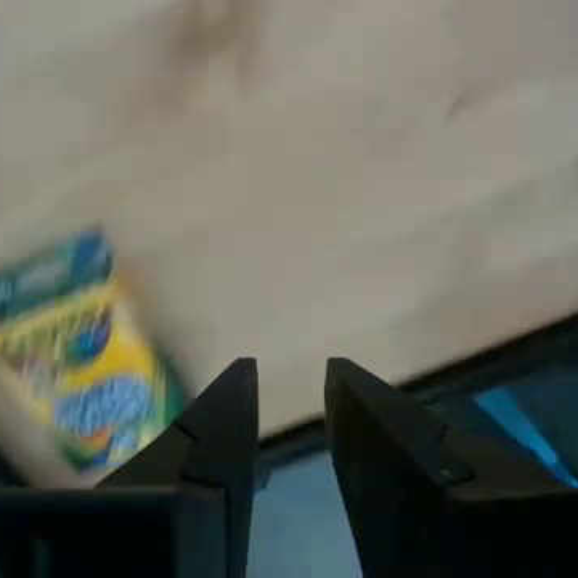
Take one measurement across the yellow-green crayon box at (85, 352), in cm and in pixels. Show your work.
Real span: about 6.7 cm
Endpoints: (21, 385), (139, 326)
Apparent span = sqrt((139 - 21)^2 + (385 - 326)^2) = 132 px
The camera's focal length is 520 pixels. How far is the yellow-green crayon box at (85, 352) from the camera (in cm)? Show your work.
Distance from the camera = focal length * real span / apparent span = 520 * 6.7 / 132 = 26.4 cm
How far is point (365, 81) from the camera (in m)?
0.233
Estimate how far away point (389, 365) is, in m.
0.305
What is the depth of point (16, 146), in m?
0.234
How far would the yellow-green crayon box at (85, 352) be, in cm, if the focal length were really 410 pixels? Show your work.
Distance from the camera = focal length * real span / apparent span = 410 * 6.7 / 132 = 20.8 cm
